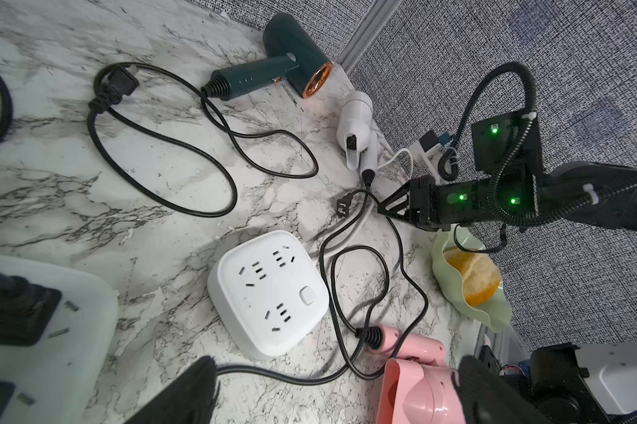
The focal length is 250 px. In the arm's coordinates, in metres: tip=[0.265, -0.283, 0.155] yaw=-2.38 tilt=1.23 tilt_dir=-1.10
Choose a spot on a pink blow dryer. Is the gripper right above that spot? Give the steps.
Pink blow dryer: at (415, 400)
Where the gripper would land: (209, 399)
Error right in the picture ≈ 0.184 m
Error up in the picture ≈ 0.006 m
Picture right, in the arm's axes = (cos(yaw), sin(yaw)) = (cos(-2.38), sin(-2.38)) = (-0.724, -0.690)
Picture up, in the arm's axes = (-sin(yaw), cos(yaw)) = (0.690, -0.724)
Move = error right × picture right + error up × picture up = 0.184 × (-0.724, -0.690) + 0.006 × (0.690, -0.724) = (-0.129, -0.131) m
New position = tip + move = (0.265, -0.283) + (-0.129, -0.131) = (0.136, -0.414) m
Distance to move = √((-0.129)² + (-0.131)²) = 0.184 m
Lined up (within 0.02 m)? 0.184 ≥ 0.02, so no
